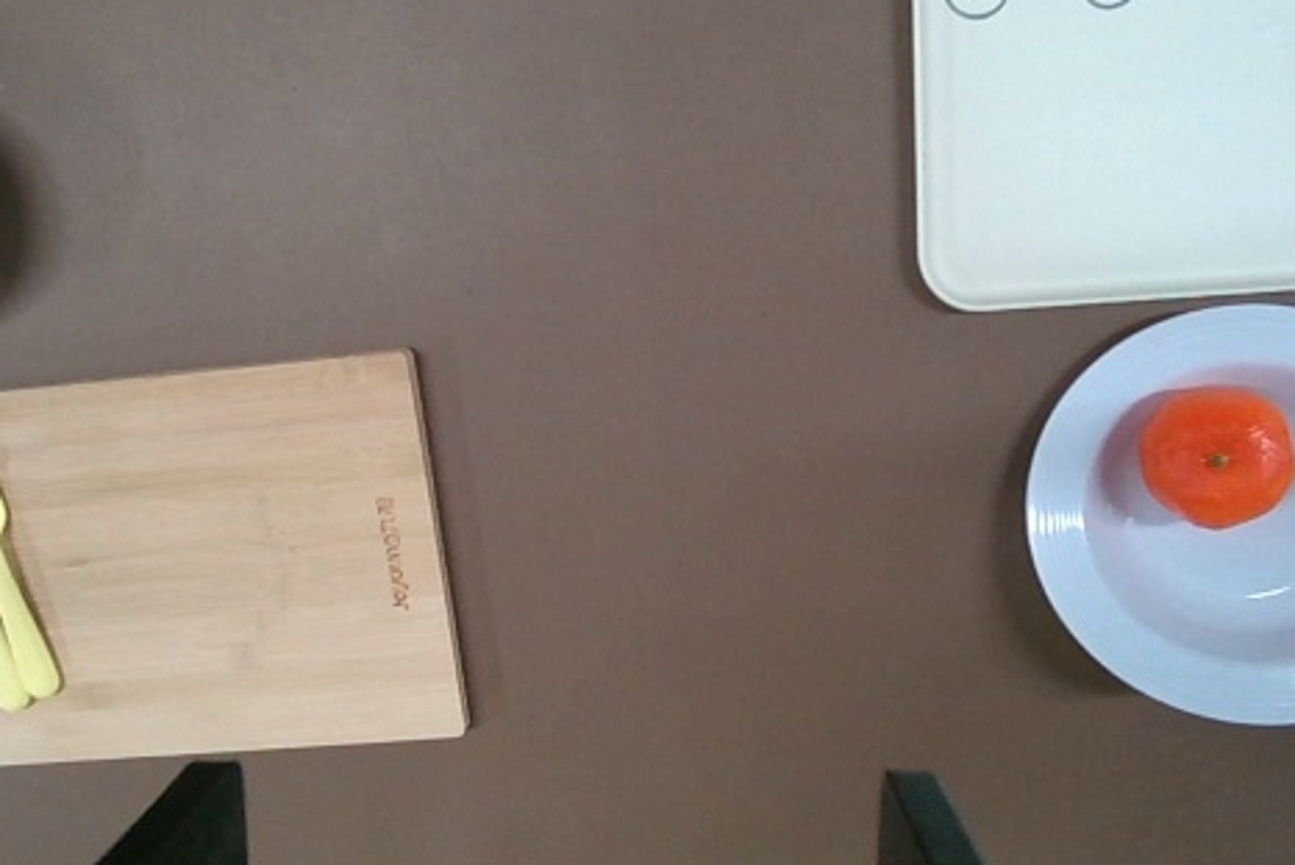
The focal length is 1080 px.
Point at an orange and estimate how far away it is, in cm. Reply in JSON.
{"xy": [1218, 446], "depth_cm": 56.7}
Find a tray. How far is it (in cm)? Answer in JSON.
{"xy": [1213, 29], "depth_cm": 56.2}
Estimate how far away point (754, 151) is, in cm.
58.9
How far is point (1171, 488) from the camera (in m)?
0.580
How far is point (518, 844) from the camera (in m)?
0.685
